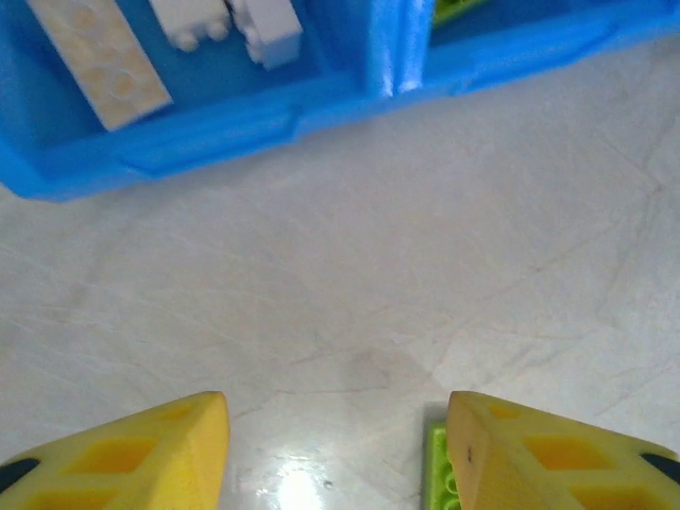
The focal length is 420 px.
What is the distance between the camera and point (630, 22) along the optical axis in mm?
191

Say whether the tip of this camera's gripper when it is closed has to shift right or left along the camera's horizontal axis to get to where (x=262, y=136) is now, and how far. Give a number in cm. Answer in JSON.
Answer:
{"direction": "left", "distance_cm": 3.1}

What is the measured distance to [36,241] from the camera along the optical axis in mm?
206

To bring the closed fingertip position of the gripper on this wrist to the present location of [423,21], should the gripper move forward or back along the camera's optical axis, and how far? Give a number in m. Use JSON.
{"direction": "forward", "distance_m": 0.052}

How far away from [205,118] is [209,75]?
0.215ft

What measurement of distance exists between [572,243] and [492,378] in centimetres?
9.5

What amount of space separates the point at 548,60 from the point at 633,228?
0.127 meters

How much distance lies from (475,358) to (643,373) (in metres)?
0.115

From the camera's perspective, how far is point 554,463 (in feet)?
0.231

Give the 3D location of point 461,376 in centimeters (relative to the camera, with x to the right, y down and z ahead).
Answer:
(7.4, 7.0, 24.2)

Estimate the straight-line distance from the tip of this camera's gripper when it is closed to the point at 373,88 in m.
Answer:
0.129

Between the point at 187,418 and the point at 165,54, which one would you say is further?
the point at 165,54

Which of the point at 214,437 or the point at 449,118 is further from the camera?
the point at 449,118

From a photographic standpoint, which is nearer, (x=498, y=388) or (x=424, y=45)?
(x=424, y=45)

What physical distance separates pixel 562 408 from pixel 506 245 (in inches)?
4.21

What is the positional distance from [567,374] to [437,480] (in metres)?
0.103

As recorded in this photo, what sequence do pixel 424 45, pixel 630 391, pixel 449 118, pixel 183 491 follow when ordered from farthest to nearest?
pixel 630 391 → pixel 449 118 → pixel 424 45 → pixel 183 491

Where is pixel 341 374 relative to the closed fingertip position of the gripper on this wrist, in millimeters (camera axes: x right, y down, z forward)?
(4, 30, 138)

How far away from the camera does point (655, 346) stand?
0.261 m

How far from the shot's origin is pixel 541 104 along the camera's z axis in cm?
24.5

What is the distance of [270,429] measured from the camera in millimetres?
226

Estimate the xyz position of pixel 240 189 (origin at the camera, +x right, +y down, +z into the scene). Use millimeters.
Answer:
(-49, -35, 220)

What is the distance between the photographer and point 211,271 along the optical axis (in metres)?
0.219

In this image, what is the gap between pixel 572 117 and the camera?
0.248 m

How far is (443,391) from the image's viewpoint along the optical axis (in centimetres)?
24.1

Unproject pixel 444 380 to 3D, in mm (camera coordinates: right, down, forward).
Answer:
(64, 72, 241)

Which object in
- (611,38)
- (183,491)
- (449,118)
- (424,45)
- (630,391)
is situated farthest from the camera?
(630,391)
